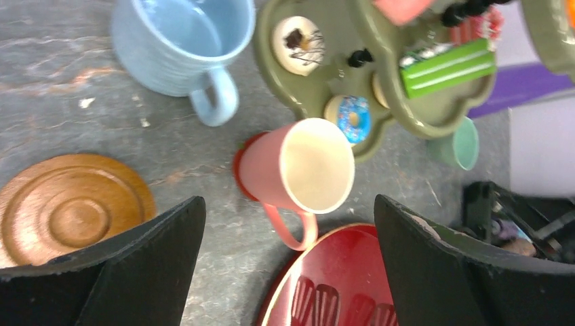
1. What about the orange-brown disc seen at [78, 198], within 9.5 centimeters of the jaw tips?
[a] Yes
[b] No
[b]
2. how far left or right do the fingers have to go to be in line with the mug seen at [170, 68]
[a] left by 8.9 centimeters
[b] right by 8.9 centimeters
[a]
3. From the jaws, how far left or right is the green cake slice?
[a] left by 15.2 centimeters
[b] right by 15.2 centimeters
[b]
